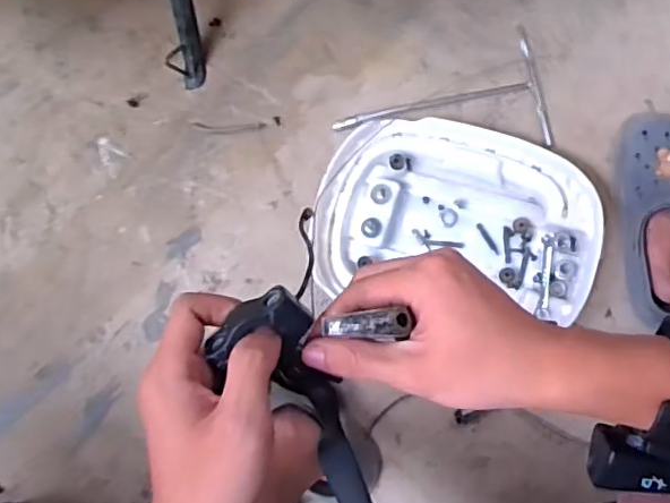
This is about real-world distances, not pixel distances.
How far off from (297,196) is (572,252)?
0.369 m

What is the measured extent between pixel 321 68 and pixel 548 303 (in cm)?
43.7

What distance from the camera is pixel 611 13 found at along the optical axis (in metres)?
0.826

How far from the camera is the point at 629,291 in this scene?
740 mm

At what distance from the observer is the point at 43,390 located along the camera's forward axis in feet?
2.949

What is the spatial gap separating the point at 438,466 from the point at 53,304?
0.535 meters

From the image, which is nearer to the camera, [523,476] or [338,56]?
[523,476]

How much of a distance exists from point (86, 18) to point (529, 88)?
64.7 centimetres

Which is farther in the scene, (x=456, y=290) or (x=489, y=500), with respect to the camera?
(x=489, y=500)

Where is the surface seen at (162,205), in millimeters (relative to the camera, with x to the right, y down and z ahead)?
(-222, -61, 918)

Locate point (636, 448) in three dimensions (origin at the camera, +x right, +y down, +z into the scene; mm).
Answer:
(166, 109, 328)

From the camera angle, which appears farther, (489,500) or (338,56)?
(338,56)

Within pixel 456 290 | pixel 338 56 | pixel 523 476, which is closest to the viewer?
pixel 456 290

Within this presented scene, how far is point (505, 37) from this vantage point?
852 mm

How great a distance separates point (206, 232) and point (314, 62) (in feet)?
0.886

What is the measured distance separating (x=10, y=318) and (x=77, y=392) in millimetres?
125

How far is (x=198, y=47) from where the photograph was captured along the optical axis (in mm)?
919

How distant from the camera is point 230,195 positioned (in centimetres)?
90.9

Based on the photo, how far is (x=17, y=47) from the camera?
3.370 feet

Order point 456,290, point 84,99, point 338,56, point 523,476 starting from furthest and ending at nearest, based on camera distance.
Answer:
1. point 84,99
2. point 338,56
3. point 523,476
4. point 456,290

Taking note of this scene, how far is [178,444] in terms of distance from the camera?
309 mm

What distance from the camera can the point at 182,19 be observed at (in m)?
0.895

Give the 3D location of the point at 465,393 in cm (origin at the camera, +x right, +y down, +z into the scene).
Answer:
(6.5, 7.0, 30.9)
